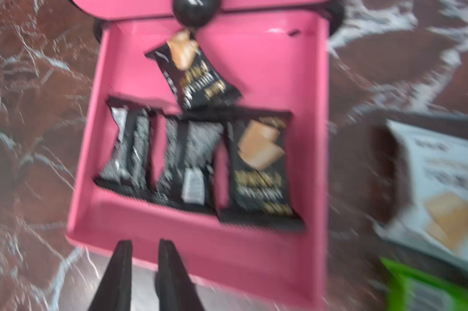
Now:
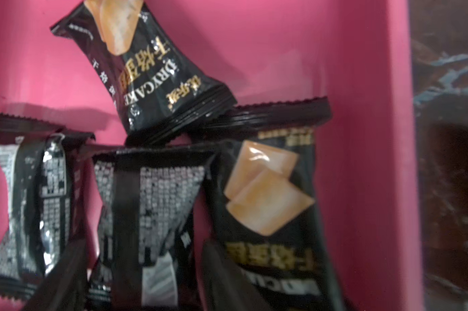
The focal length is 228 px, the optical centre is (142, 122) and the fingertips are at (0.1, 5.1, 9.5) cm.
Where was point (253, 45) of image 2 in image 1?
[255, 71]
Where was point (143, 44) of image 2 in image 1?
[196, 65]
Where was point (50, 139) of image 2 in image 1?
[142, 107]
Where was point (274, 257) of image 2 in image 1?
[261, 180]
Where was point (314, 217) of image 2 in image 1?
[284, 162]
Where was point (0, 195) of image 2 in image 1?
[108, 139]
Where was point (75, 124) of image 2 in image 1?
[151, 105]
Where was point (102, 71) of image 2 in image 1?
[169, 78]
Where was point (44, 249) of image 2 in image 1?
[133, 165]
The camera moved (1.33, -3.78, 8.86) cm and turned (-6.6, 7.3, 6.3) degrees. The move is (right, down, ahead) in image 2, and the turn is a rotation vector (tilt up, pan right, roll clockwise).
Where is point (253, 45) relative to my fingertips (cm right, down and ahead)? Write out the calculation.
In image 1: (255, 71)
Lens distortion: small
Without the rotation = (255, 71) rotated by (6.6, -7.3, -6.3) degrees = (217, 36)
Disparity in x = 217 - 253 = -36 px
Pixels from centre = 217 - 142 = 75 px
Depth = (focal length * move right - pixels from centre * move ahead) / disparity = (228 * 1.33 - 75 * 8.86) / (-36) = (303.24 - 664.5) / (-36) = -361.26 / (-36) = 10.0 cm
Right of the camera ≈ 4.8 cm
Down from the camera ≈ -3.2 cm
From the fingertips = (right, down, depth) - fingertips = (4.8, -3.2, 10.0) - (0.1, 5.1, 9.5) = (4.7, -8.3, 0.5) cm
Would closing now pinch that exact spot? no
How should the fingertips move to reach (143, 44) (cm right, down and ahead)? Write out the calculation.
In image 1: (196, 65)
Lens distortion: small
Without the rotation = (196, 65) rotated by (6.6, -7.3, -6.3) degrees = (159, 33)
Disparity in x = 159 - 143 = 16 px
Pixels from centre = 159 - 142 = 17 px
Depth = (focal length * move right - pixels from centre * move ahead) / disparity = (228 * 1.33 - 17 * 8.86) / 16 = (303.24 - 150.62) / 16 = 152.62 / 16 = 9.5 cm
Right of the camera ≈ 0.0 cm
Down from the camera ≈ -3.0 cm
From the fingertips = (right, down, depth) - fingertips = (0.0, -3.0, 9.5) - (0.1, 5.1, 9.5) = (-0.1, -8.1, 0.0) cm
Would closing now pinch that exact spot? no
